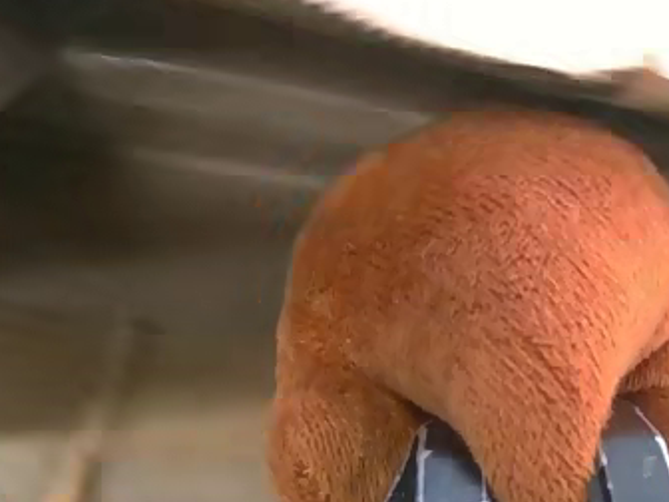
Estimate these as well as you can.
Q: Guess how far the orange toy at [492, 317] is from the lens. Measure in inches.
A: It's about 2.9 inches away.
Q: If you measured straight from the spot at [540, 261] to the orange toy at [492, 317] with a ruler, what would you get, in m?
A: Estimated: 0.008 meters.
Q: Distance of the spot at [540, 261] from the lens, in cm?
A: Roughly 7.7 centimeters from the viewpoint.
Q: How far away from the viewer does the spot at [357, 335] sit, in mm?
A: Estimated at 92 millimeters.
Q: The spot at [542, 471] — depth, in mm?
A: It's roughly 64 millimeters from the lens.
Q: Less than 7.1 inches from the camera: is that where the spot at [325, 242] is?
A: yes
